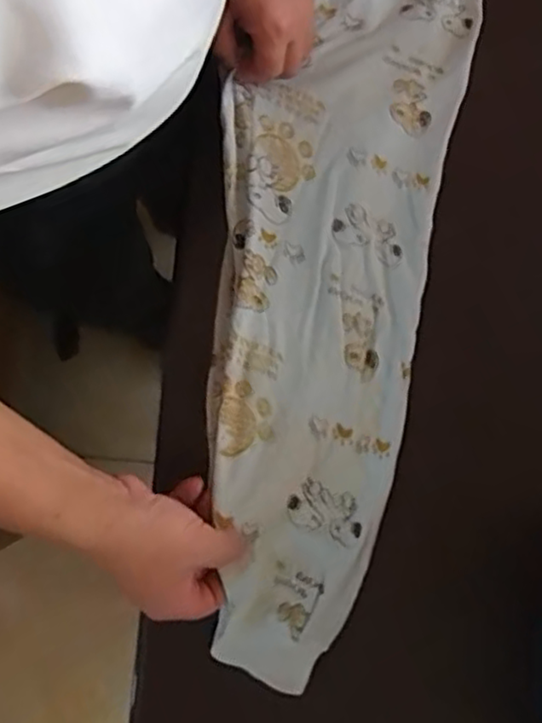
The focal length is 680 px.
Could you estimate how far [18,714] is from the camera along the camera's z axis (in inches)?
53.45

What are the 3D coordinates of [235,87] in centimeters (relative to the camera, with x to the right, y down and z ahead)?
(-3.0, -24.6, 58.9)

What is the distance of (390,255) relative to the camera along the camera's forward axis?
1.973ft

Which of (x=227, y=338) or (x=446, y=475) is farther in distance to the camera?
(x=446, y=475)

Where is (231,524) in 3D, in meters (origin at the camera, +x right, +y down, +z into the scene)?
(-0.028, 0.122, 0.540)

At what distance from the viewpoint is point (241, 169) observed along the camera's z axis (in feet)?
1.934

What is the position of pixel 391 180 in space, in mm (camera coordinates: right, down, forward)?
(112, -167, 603)

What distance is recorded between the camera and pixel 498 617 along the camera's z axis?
2.510 feet

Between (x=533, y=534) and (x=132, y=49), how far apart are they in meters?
0.693

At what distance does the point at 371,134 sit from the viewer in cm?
59.9

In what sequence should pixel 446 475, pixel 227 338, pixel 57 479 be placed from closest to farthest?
pixel 57 479, pixel 227 338, pixel 446 475

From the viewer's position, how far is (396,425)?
582 mm

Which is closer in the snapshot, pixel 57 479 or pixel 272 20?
pixel 57 479

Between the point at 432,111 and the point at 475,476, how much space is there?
1.487 feet

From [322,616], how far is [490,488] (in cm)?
35.4

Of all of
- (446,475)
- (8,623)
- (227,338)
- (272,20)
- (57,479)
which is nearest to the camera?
(57,479)

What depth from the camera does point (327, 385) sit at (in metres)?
0.576

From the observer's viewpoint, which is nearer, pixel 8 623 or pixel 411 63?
pixel 411 63

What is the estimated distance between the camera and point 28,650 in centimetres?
139.4

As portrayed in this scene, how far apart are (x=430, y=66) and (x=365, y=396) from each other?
318 mm

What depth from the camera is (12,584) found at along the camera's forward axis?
4.737 ft

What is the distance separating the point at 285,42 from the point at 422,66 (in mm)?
152

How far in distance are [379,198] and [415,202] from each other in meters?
0.034
